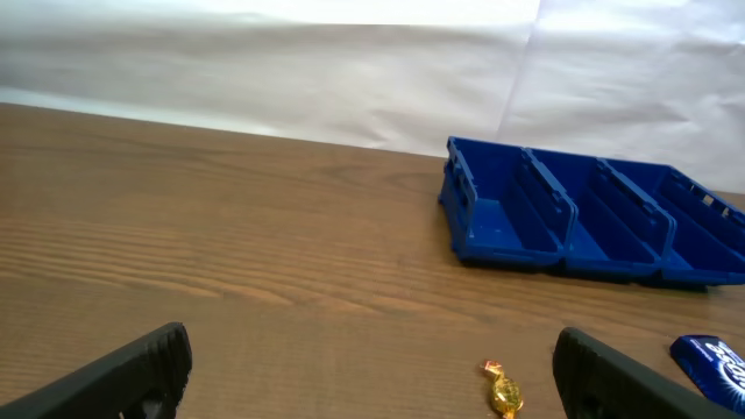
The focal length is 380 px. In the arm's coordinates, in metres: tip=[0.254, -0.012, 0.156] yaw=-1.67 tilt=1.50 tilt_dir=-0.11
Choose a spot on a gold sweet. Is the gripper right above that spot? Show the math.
Gold sweet: at (504, 391)
Spot straight below the gripper: below the picture
Gap right in the picture ≈ 0.113 m
Gap up in the picture ≈ 0.102 m
Picture right, in the arm's axes = (cos(yaw), sin(yaw)) = (cos(-1.67), sin(-1.67)) = (-0.099, -0.995)
Picture up, in the arm's axes = (-sin(yaw), cos(yaw)) = (0.995, -0.099)
Move = gap right · picture right + gap up · picture up = 0.113 · (-0.099, -0.995) + 0.102 · (0.995, -0.099) = (0.090, -0.123) m
Goal = tip + move = (0.254, -0.012) + (0.090, -0.123) = (0.344, -0.135) m
Distance to move = √(0.090² + (-0.123)²) = 0.152 m
Lined up (within 0.02 m)? 0.152 ≥ 0.02, so no
